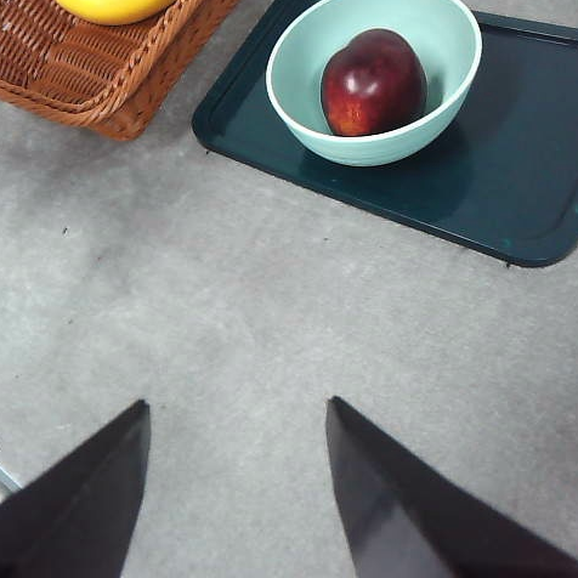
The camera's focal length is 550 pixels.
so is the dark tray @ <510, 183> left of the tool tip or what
No.
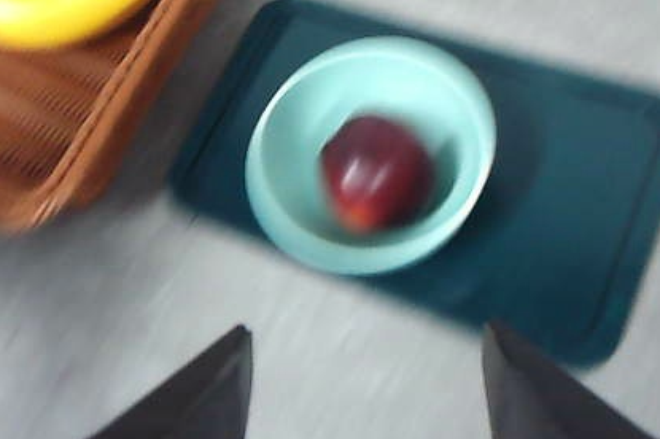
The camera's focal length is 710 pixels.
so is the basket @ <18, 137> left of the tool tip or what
Yes.
